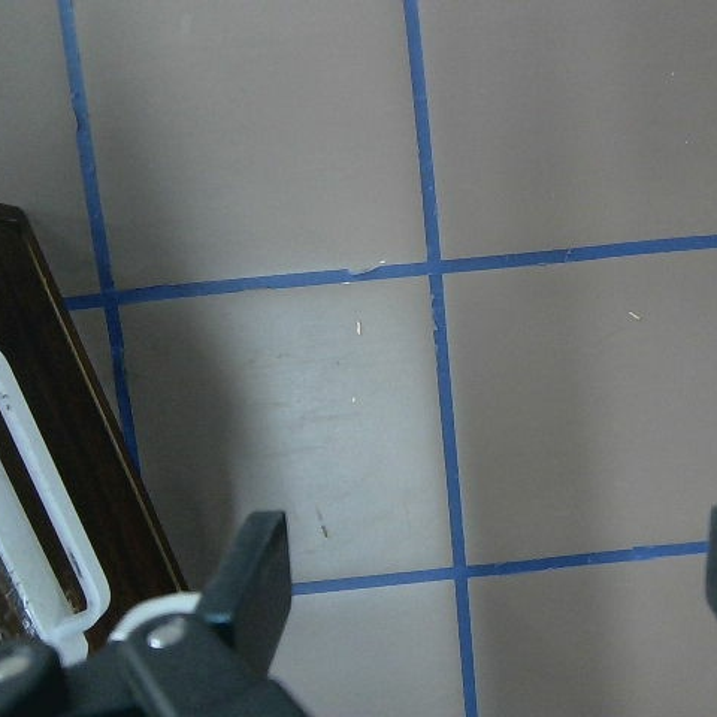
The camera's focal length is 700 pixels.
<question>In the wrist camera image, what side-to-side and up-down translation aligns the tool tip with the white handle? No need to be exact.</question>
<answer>Left: 9 inches, down: 6 inches.</answer>
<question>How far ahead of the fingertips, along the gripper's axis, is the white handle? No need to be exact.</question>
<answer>7 inches.</answer>
